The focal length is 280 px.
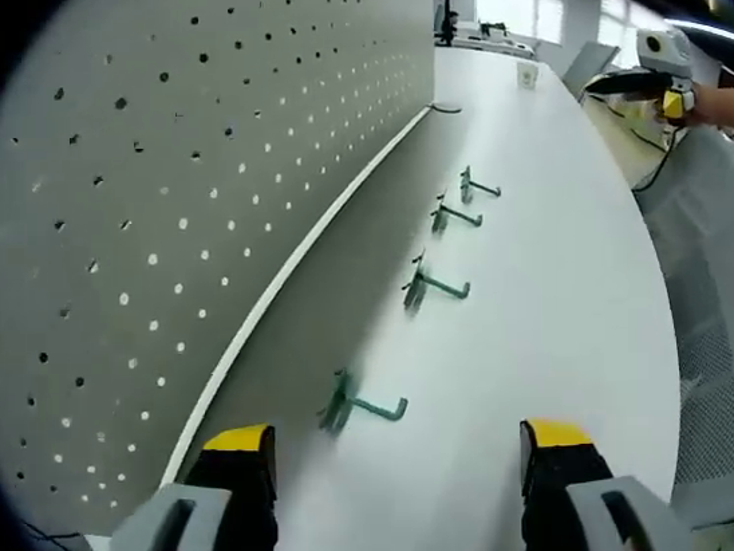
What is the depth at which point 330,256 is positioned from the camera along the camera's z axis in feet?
0.791

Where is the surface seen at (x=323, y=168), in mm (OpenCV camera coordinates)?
(-40, -95, 238)

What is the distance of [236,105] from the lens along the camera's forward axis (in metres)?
0.134

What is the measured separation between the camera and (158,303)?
124 mm

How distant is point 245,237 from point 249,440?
133 mm

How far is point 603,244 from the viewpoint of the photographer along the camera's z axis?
209mm

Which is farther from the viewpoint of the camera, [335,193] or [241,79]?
[335,193]

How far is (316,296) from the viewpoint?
21.6cm

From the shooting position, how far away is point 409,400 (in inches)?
6.18

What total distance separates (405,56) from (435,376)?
0.388m

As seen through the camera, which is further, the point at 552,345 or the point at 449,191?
the point at 449,191

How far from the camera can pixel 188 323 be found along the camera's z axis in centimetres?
14.7

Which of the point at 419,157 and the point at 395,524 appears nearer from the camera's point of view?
the point at 395,524

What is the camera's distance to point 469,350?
171mm

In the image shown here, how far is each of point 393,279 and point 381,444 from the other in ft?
0.392

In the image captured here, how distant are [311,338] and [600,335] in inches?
8.55

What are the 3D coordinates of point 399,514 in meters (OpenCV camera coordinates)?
(0.014, 0.130, 0.114)

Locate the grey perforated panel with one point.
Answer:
(165,166)
